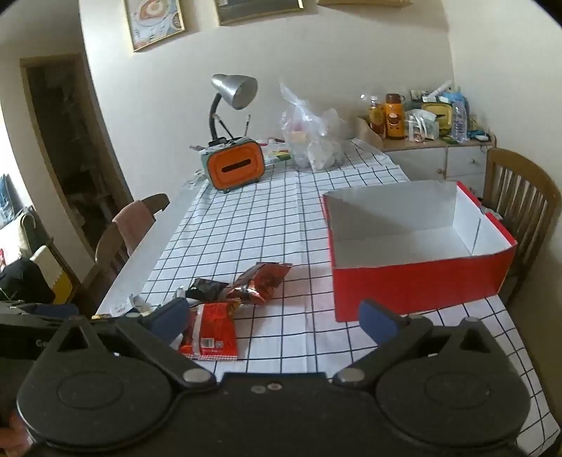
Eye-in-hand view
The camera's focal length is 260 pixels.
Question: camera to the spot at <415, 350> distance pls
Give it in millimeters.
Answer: The camera sees the spot at <415, 350> at a depth of 68 mm.

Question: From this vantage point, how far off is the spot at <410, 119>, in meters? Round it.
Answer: From where the picture was taken, the spot at <410, 119> is about 0.85 m away.

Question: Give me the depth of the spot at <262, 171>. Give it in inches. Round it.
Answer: The estimated depth of the spot at <262, 171> from the camera is 34 in.

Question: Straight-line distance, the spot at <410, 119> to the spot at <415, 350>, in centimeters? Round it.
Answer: The spot at <410, 119> and the spot at <415, 350> are 104 cm apart.

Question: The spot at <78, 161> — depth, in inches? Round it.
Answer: The spot at <78, 161> sits 99 in from the camera.

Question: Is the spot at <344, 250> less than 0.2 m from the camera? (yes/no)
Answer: No.

